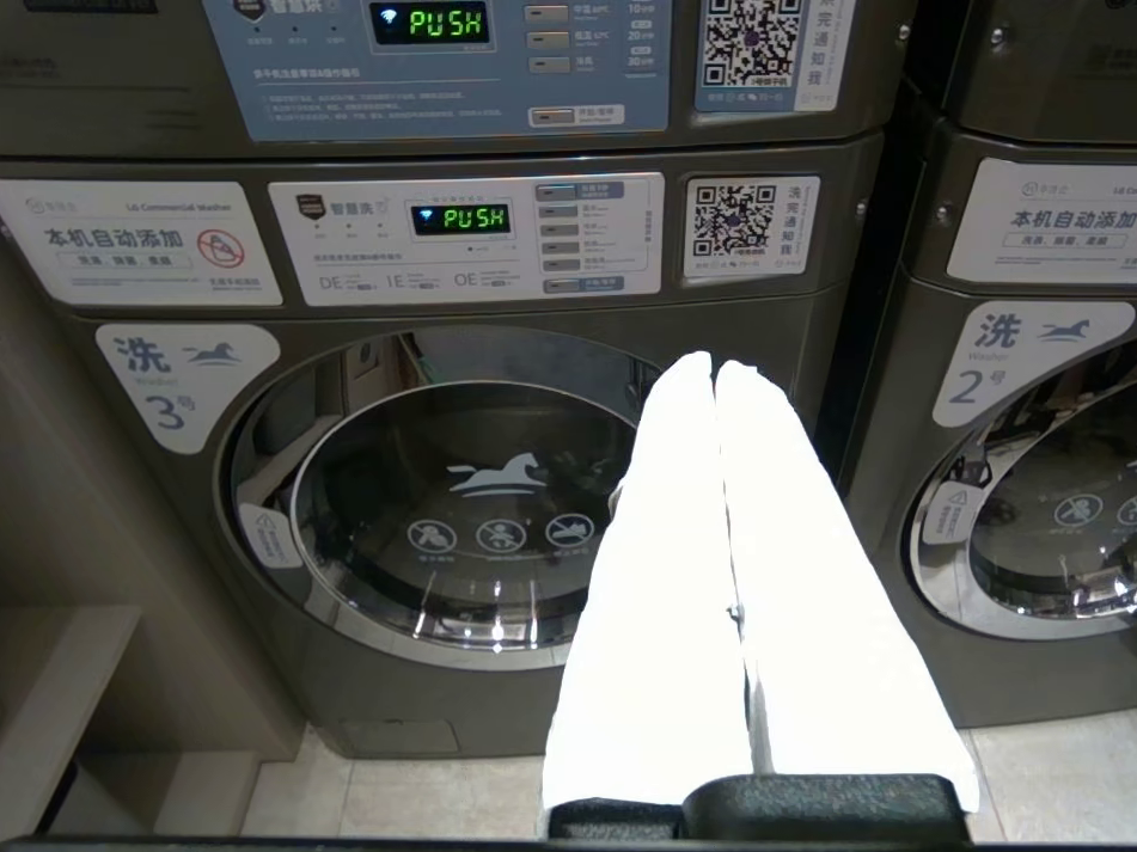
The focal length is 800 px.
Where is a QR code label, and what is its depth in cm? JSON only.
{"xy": [755, 210], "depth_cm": 60.1}
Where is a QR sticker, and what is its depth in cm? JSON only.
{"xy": [733, 51], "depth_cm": 51.5}
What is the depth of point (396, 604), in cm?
93.7
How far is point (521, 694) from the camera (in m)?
1.084
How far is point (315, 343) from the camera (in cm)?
64.3
